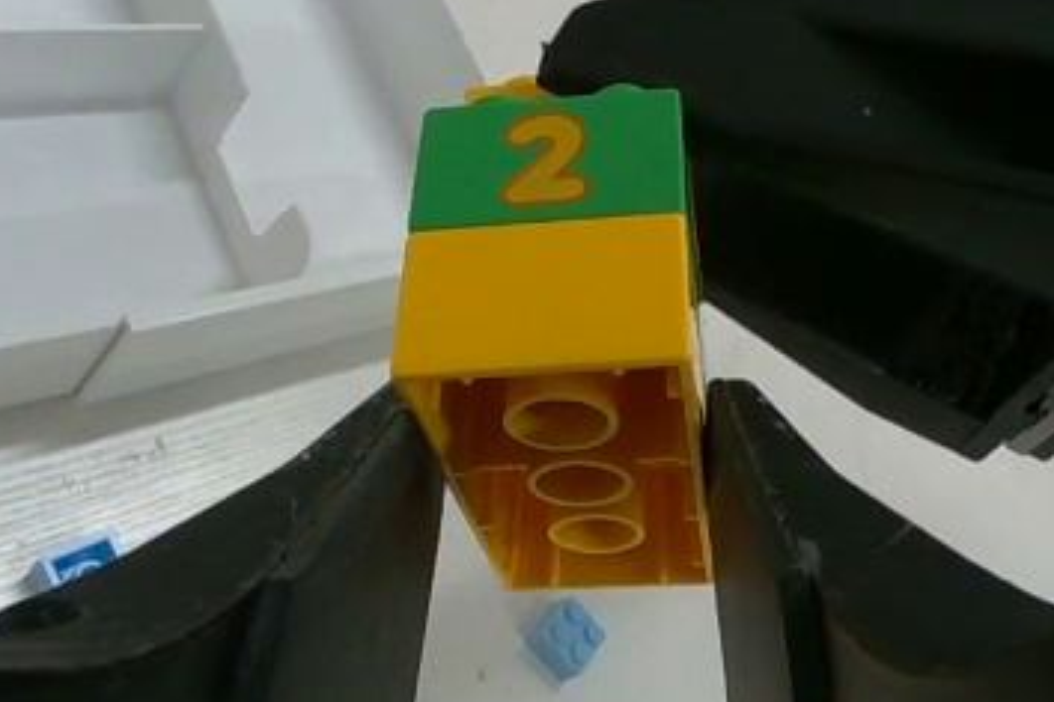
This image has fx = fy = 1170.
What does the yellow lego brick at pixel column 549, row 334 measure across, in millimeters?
30
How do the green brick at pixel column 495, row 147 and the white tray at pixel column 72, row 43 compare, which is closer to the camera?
green brick
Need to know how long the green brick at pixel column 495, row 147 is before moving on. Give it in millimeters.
30
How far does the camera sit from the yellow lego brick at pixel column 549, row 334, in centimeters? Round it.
12
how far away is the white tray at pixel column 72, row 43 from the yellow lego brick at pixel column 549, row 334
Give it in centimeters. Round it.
22
